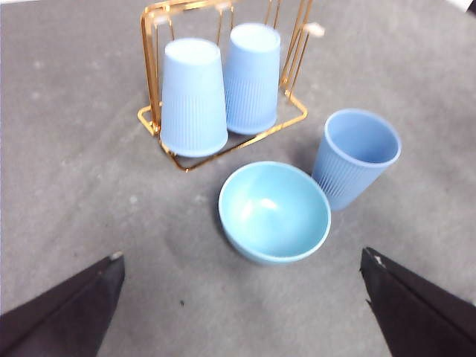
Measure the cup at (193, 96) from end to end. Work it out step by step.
Real size ≈ 12.6 cm
Opposite edges: (193, 38), (193, 157)
Size in the image = 157 − 38 = 119 px
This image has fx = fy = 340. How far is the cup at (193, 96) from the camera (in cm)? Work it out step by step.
Distance = focal length × real size / size in the image = 340 × 12.6 / 119 = 36.0 cm
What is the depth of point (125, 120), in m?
0.474
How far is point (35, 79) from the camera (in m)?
0.497
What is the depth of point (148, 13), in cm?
32.8
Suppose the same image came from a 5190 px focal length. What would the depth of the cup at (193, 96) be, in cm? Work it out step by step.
Distance = focal length × real size / size in the image = 5190 × 12.6 / 119 = 549.5 cm
